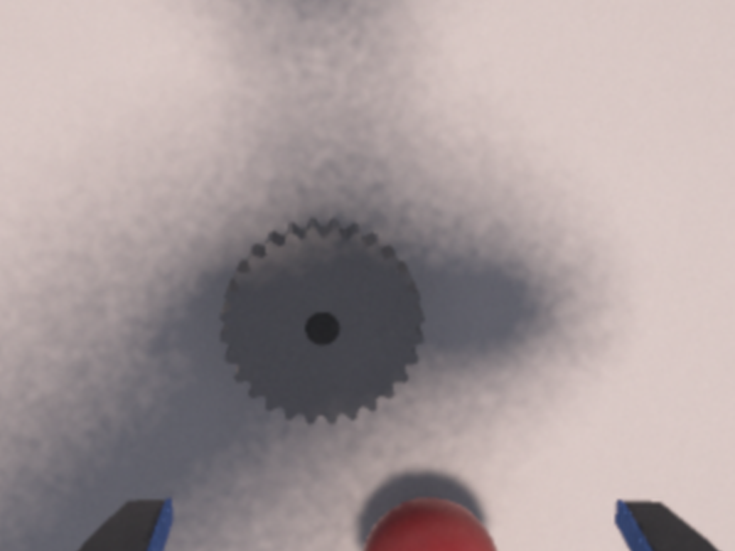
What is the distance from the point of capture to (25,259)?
0.235 meters

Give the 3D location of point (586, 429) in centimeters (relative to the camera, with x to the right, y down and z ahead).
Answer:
(6.6, 4.6, 25.7)

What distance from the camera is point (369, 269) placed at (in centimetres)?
22.6

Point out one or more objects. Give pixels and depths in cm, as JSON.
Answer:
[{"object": "gear", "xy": [313, 352], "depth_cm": 23.0}]

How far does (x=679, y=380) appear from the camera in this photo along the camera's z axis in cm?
25.5

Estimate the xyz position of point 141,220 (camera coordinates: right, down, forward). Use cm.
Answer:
(-6.3, -1.6, 23.5)

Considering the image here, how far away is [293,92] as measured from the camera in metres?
0.229

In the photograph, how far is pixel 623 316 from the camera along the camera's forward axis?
0.250 metres

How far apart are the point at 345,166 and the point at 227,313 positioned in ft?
0.170

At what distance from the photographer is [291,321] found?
0.228 meters

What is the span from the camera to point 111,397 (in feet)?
0.809

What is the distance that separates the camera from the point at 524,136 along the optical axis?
0.235 metres
